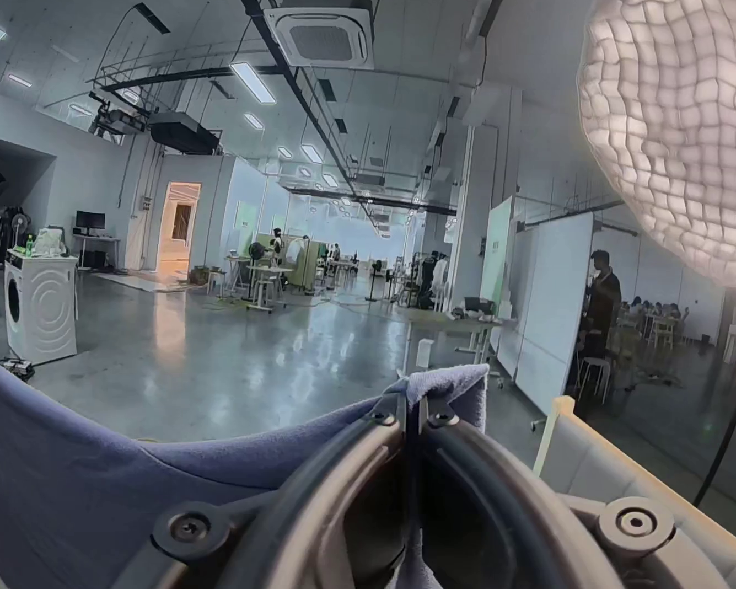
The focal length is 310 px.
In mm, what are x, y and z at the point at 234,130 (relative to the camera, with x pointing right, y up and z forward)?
(-3361, 3836, 6521)

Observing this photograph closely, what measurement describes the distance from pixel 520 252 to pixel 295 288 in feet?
15.756

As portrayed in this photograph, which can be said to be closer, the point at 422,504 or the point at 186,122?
the point at 422,504

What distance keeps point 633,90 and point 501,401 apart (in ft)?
9.360

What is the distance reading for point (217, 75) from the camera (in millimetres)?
3755

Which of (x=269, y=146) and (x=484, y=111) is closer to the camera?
(x=484, y=111)

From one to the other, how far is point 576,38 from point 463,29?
1747 mm

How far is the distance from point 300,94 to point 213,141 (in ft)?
9.880

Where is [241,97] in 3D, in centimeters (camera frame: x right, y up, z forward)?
(-299.3, 430.0, 582.1)

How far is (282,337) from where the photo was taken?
4.132 m

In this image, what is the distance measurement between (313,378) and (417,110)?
5.964 meters

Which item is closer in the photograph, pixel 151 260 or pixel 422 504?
pixel 422 504

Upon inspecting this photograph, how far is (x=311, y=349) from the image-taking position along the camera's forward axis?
3828 millimetres

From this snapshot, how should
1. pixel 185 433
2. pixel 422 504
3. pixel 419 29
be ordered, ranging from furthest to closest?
pixel 419 29, pixel 185 433, pixel 422 504

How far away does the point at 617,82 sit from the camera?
44.4 centimetres

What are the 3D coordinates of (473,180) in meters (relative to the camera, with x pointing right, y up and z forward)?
(1.976, 2.160, 5.429)

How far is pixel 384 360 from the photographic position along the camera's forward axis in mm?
3799

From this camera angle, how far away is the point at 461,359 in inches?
160.27

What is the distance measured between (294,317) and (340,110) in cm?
476.9

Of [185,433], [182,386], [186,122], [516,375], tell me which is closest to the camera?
[185,433]

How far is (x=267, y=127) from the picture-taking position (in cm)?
663.4

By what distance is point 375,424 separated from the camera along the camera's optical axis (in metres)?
0.088

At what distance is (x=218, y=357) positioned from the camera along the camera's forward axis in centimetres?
308.8
